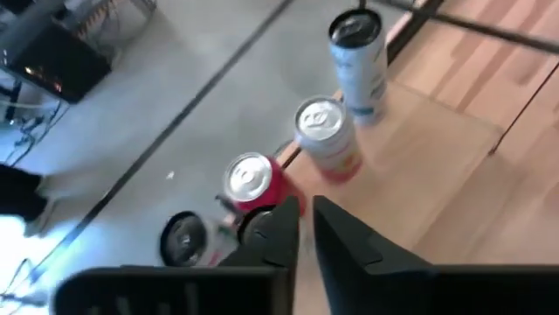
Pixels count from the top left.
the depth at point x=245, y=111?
Roughly 169.6 cm.
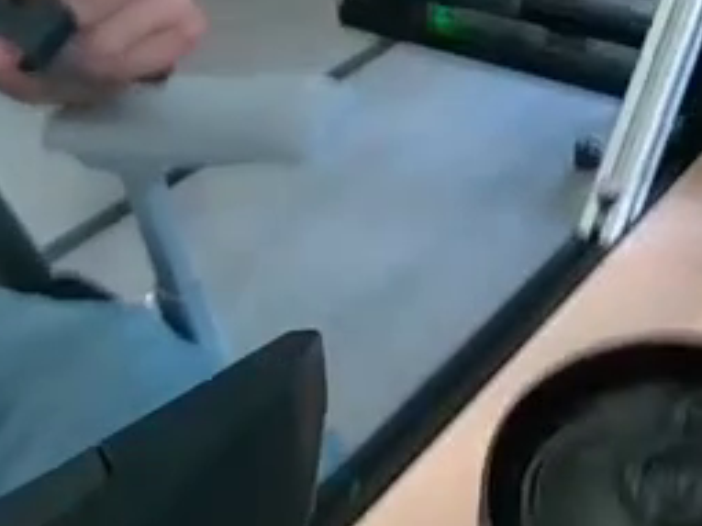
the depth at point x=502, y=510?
Roughly 11.6 cm.
